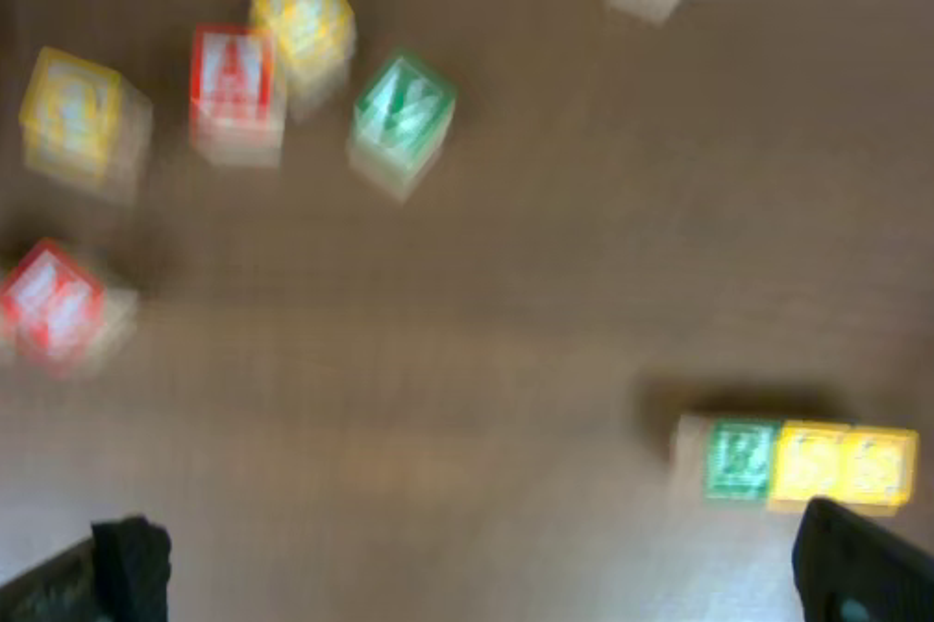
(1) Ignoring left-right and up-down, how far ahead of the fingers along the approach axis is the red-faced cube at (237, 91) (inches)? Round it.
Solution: 7 inches in the pointing direction.
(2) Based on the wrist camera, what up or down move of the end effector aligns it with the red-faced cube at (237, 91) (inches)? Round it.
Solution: 2 inches up in the wrist view.
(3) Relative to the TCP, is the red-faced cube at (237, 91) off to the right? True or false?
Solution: False
